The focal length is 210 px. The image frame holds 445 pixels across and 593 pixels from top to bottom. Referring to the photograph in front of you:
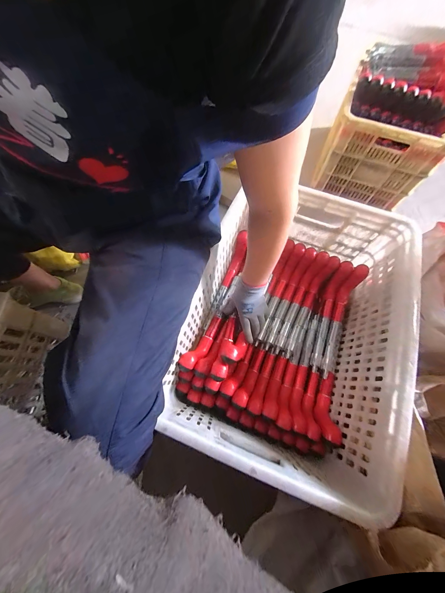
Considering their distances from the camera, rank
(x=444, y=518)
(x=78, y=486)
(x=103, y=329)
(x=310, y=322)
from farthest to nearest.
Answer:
(x=310, y=322), (x=444, y=518), (x=103, y=329), (x=78, y=486)

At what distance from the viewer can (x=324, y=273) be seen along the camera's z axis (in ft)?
2.146

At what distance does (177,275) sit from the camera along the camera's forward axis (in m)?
0.331

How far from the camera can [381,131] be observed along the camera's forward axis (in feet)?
2.288

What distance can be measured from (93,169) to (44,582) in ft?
0.908

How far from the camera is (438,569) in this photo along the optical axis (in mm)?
222

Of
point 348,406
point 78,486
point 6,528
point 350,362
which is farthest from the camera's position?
point 350,362

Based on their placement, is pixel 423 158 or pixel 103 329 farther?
pixel 423 158

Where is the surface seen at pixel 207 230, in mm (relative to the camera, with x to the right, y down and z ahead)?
(-28, -125, 408)

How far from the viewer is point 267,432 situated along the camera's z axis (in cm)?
51.3

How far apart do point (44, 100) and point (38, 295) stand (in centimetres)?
70.4

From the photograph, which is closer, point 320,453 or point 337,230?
point 320,453

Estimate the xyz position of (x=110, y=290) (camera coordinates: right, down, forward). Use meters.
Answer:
(-0.153, -0.008, 0.294)

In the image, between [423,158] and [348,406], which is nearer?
[348,406]

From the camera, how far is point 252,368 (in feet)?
1.924

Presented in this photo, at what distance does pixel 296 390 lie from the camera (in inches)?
22.67

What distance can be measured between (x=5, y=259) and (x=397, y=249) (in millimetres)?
1139

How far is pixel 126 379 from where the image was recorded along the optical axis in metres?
0.246

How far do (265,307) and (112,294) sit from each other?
0.384 m

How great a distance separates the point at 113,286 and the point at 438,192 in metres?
1.450

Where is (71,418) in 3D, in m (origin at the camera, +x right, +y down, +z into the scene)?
(-0.156, 0.127, 0.222)

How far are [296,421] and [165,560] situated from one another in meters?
0.469

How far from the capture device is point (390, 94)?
68.5 cm
